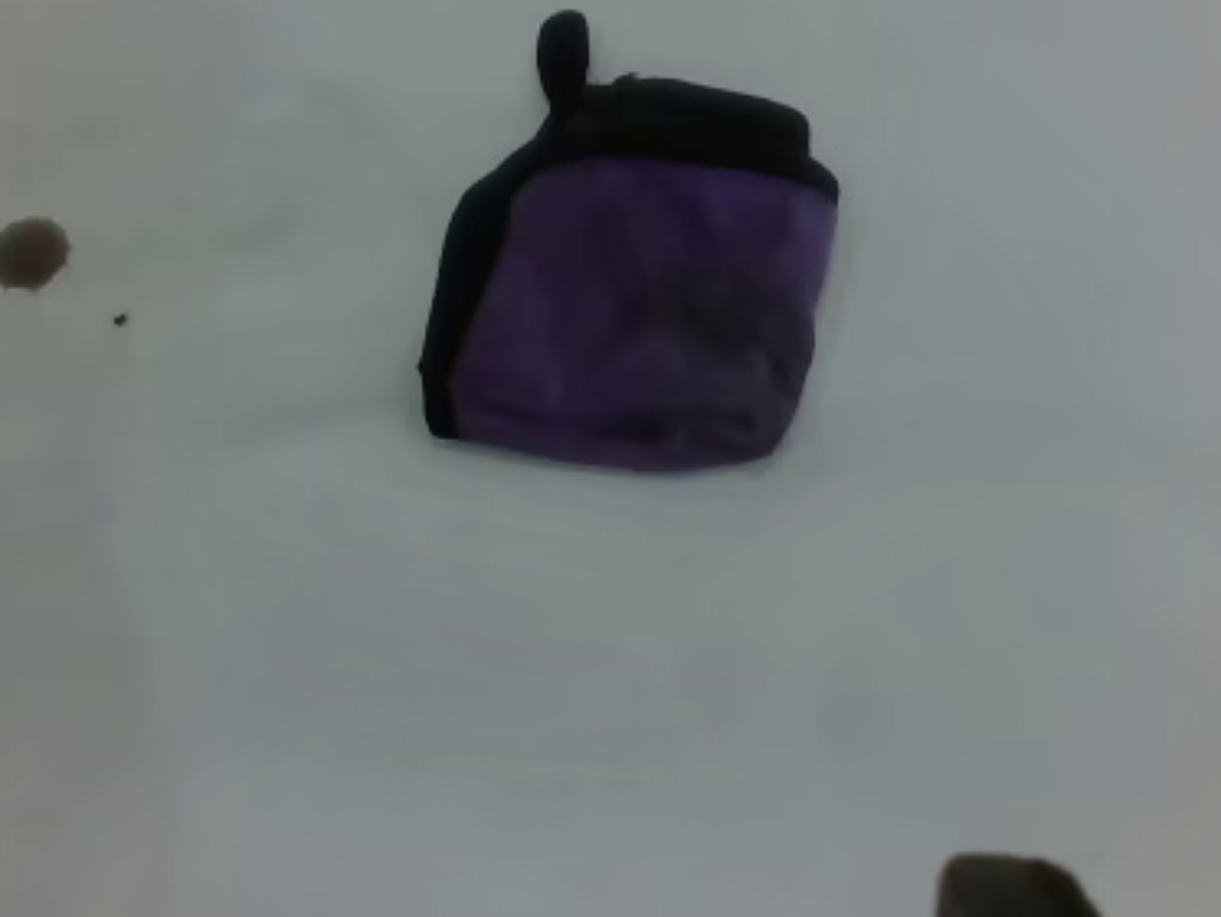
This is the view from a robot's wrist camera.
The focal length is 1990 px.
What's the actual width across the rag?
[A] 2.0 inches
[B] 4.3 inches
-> B
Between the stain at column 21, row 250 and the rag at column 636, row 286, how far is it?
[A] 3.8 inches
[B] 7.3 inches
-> B
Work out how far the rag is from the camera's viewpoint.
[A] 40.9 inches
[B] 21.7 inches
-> B
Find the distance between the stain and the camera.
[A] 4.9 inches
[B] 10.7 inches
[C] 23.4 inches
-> C
